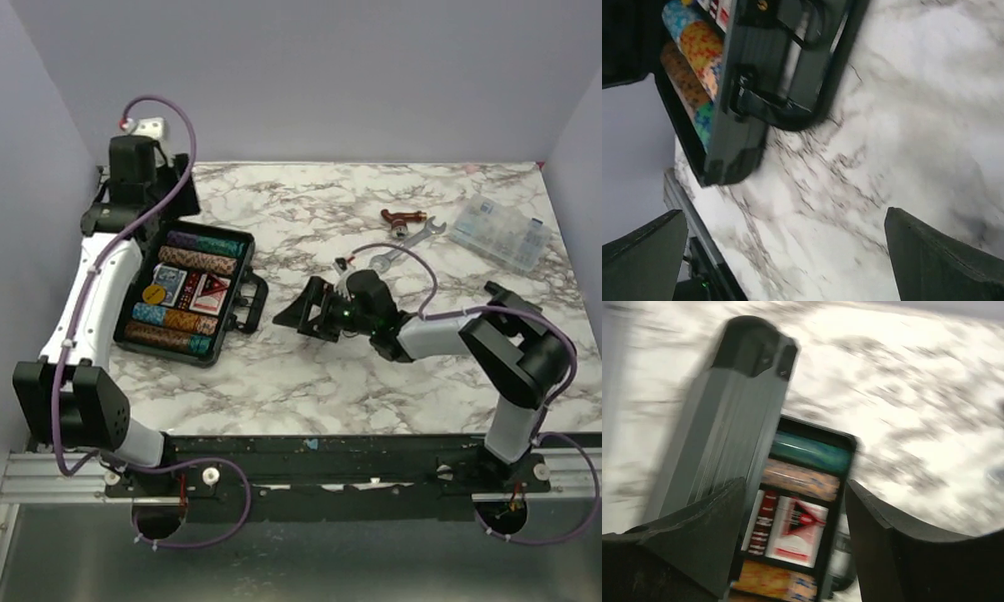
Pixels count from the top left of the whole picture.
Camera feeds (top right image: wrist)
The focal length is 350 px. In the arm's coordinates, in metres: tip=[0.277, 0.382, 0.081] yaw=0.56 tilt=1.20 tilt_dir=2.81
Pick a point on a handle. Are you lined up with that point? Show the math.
Handle: at (806, 118)
Spot straight below the gripper: (894, 203)
Gap right in the image ≈ -0.056 m
Gap up in the image ≈ 0.048 m
Image right, in the arm's axes = (cos(yaw), sin(yaw)) = (cos(0.56), sin(0.56)) = (0.847, 0.531)
Image up, in the arm's axes = (-sin(yaw), cos(yaw)) = (-0.531, 0.847)
Move = gap right × image right + gap up × image up = -0.056 × (0.847, 0.531) + 0.048 × (-0.531, 0.847) = (-0.073, 0.011) m
Goal = tip + move = (0.277, 0.382) + (-0.073, 0.011) = (0.204, 0.393) m
Distance to move = √((-0.073)² + 0.011²) = 0.074 m
Lined up (within 0.02 m)? 0.074 ≥ 0.02, so no
